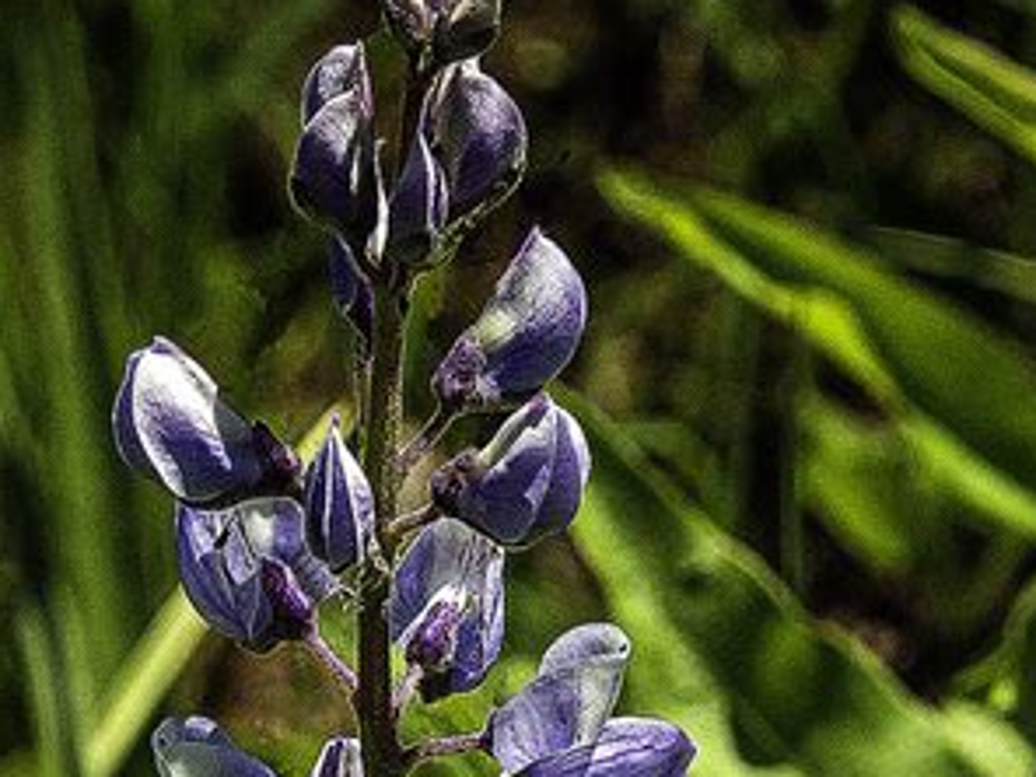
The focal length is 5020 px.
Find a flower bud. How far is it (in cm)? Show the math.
Pixel: (194, 432)
Edges: (124, 376), (267, 491)
Span in the image = √((267 - 124)² + (491 - 376)²) = 184 px
Actual span ≈ 1.2 cm
Distance = focal length × actual span / span in the image = 5020 × 1.2 / 184 = 32.7 cm
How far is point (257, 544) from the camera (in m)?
0.338
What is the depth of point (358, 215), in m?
0.329
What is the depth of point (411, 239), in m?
0.326
